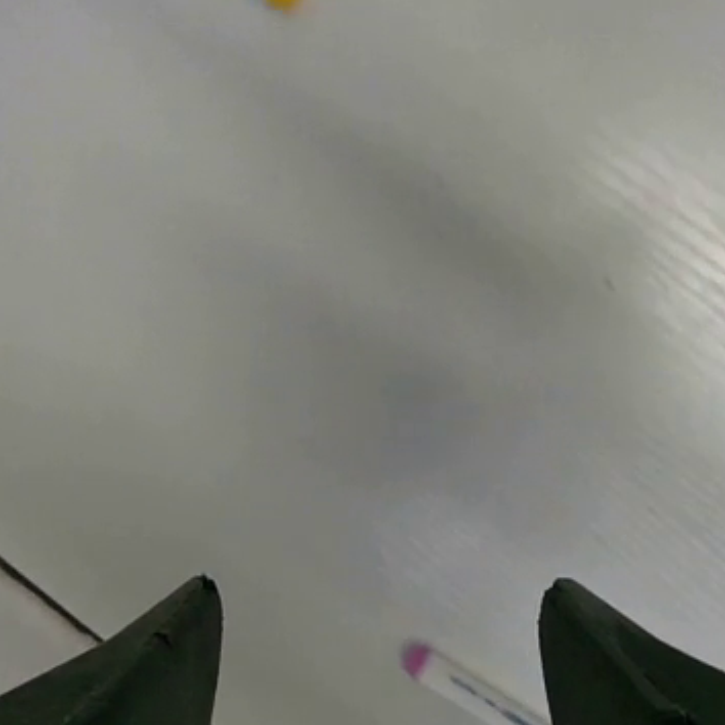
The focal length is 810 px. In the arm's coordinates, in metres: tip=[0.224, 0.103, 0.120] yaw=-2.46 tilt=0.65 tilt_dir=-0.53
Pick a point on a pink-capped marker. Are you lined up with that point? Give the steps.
Pink-capped marker: pixel (424, 662)
Going straight down, the gripper lands at: (485, 444)
Offset right in the picture: about -0.020 m
Offset up in the picture: about -0.085 m
Picture right, in the arm's axes = (cos(yaw), sin(yaw)) = (cos(-2.46), sin(-2.46)) = (-0.777, -0.630)
Picture up, in the arm's axes = (-sin(yaw), cos(yaw)) = (0.630, -0.777)
Move = offset right * picture right + offset up * picture up = -0.020 * (-0.777, -0.630) + (-0.085) * (0.630, -0.777) = (-0.038, 0.079) m
Target = tip + move = (0.224, 0.103) + (-0.038, 0.079) = (0.186, 0.182) m
Length of the move = sqrt((-0.038)^2 + 0.079^2) = 0.088 m
Lined up (within 0.02 m)? 0.088 >= 0.02, so no
